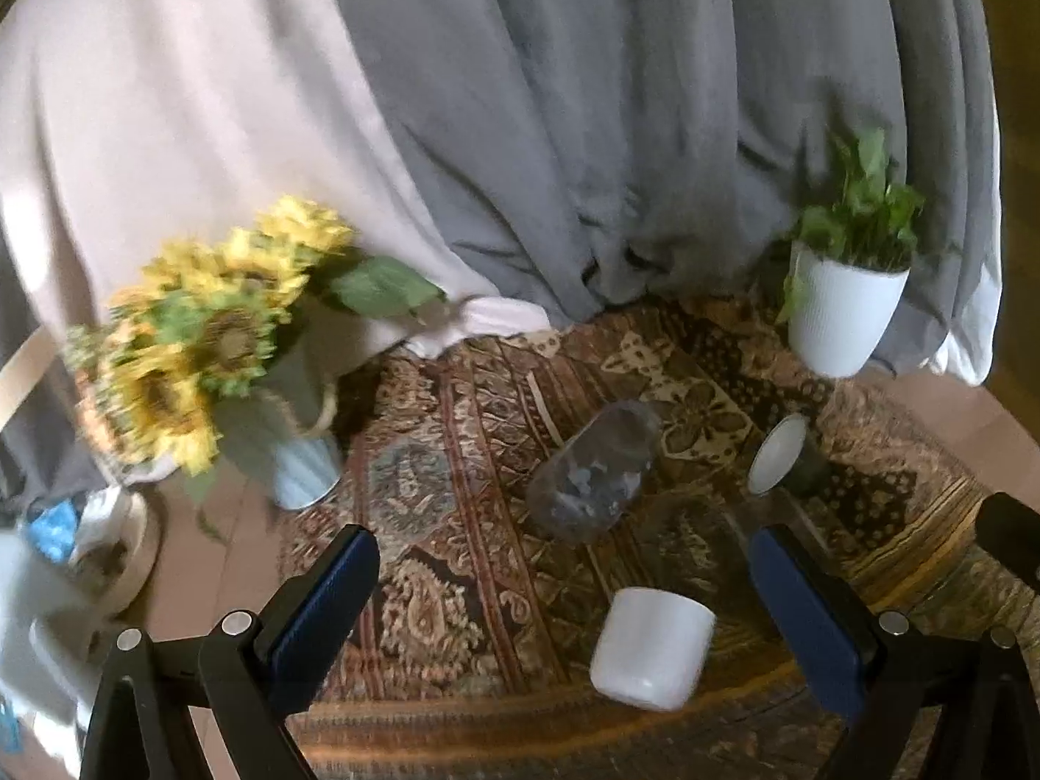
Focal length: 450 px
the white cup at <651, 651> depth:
0.225 m.
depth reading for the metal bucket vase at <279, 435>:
0.329 m.
